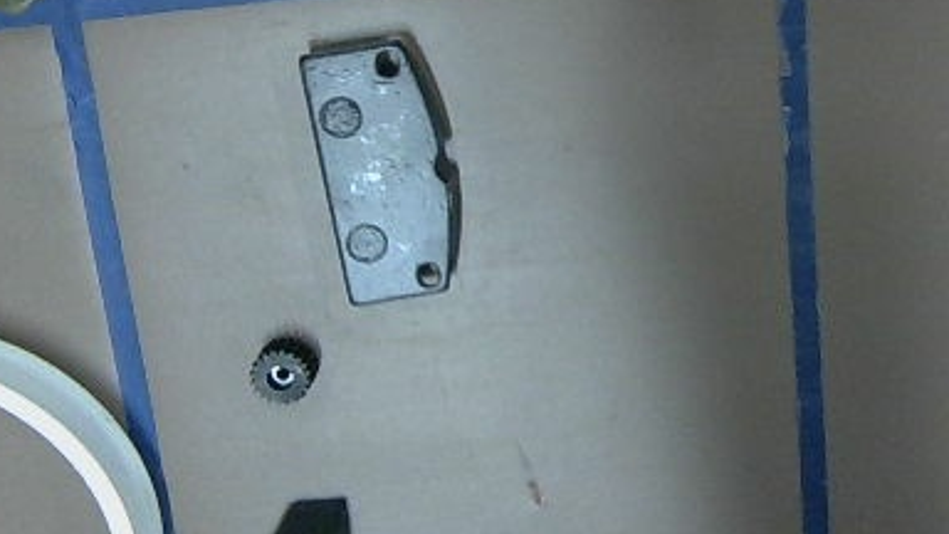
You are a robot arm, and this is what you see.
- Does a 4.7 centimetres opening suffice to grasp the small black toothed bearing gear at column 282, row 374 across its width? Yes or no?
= Yes
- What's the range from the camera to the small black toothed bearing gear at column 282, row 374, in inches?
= 15.9
